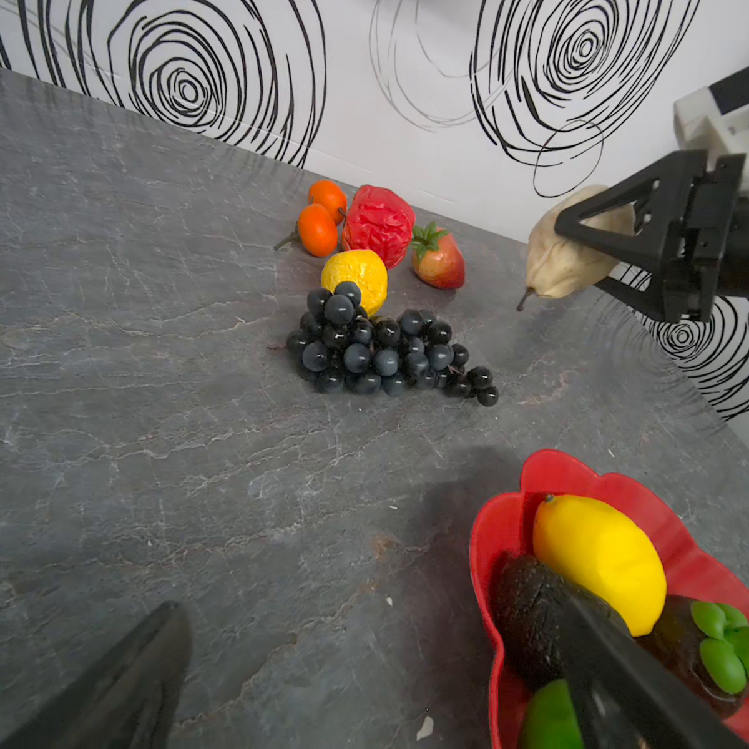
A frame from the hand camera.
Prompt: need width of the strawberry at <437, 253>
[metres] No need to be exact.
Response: roughly 0.05 metres

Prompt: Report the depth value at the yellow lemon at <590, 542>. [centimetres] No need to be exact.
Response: The depth is 24 centimetres.

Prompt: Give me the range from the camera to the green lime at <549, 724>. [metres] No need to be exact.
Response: That's 0.17 metres.

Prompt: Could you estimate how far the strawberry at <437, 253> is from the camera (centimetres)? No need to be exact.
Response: 44 centimetres, roughly.

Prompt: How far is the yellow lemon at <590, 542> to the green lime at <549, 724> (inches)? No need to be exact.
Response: Close to 4 inches.

